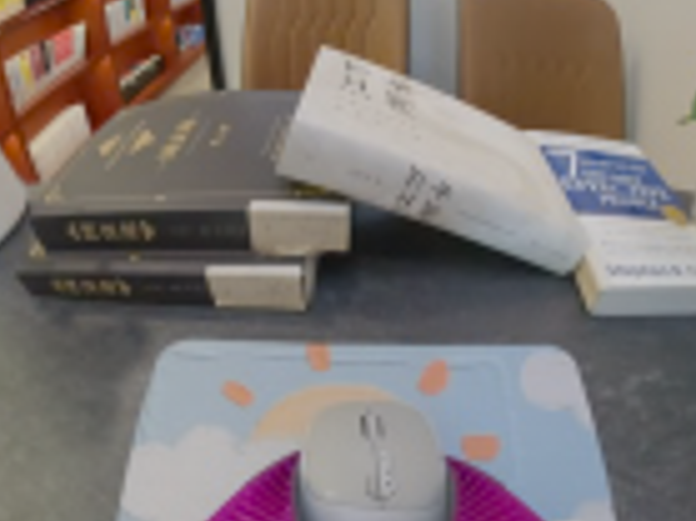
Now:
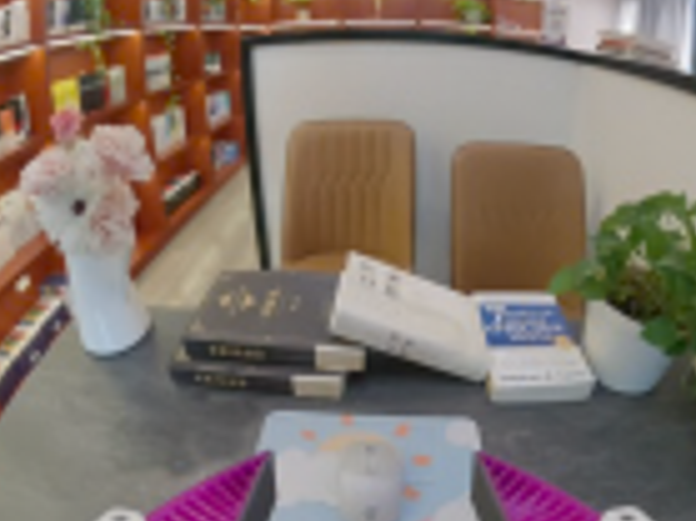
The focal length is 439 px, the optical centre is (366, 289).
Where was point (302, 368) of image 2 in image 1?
[229, 252]
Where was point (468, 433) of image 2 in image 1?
[565, 381]
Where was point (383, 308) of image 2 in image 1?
[387, 126]
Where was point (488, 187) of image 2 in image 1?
[508, 25]
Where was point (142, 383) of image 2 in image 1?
out of view
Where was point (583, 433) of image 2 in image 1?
out of view
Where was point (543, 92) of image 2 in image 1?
out of view
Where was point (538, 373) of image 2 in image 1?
[661, 264]
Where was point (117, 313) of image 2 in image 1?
out of view
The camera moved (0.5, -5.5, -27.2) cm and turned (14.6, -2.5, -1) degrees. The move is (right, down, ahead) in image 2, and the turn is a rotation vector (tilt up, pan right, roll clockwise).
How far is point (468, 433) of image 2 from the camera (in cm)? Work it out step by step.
In image 1: (565, 381)
Lens distortion: too large to triangulate
Estimated depth ≈ 48.2 cm
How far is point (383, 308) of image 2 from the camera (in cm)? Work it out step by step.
In image 1: (387, 126)
Lens distortion: too large to triangulate
Estimated depth ≈ 53.9 cm
